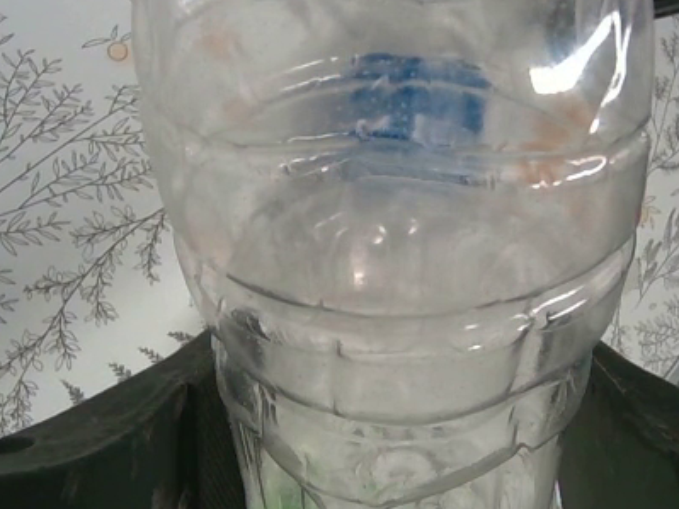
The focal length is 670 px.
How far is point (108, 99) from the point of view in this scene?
29.1 centimetres

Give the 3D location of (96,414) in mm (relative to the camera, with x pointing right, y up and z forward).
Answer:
(-32, -21, 92)

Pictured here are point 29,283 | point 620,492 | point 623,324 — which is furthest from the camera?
point 623,324

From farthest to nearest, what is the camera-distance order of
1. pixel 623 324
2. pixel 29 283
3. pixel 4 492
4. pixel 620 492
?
pixel 623 324 > pixel 29 283 > pixel 620 492 > pixel 4 492

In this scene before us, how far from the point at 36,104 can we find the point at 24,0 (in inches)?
1.78

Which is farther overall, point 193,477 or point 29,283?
point 29,283

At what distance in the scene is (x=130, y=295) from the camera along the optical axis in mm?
284

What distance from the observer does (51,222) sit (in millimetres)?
278

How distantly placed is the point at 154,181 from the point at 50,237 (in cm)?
4.7

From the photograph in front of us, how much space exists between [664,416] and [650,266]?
32.9 cm

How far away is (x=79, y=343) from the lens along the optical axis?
0.903 feet

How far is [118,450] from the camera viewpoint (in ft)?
0.260

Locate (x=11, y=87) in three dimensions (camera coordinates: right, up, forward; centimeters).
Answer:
(-13.3, 6.8, 28.0)

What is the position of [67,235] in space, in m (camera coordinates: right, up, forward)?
(-0.110, 0.008, 0.279)

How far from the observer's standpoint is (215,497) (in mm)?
113

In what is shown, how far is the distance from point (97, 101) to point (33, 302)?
3.44 inches

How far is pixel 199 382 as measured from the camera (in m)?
0.106

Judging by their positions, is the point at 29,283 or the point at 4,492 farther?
the point at 29,283

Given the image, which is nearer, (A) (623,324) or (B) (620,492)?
(B) (620,492)

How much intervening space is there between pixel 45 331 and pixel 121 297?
0.031 meters

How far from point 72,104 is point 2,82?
2.7 cm

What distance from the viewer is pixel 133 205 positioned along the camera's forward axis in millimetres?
289

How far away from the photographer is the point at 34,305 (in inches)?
10.70
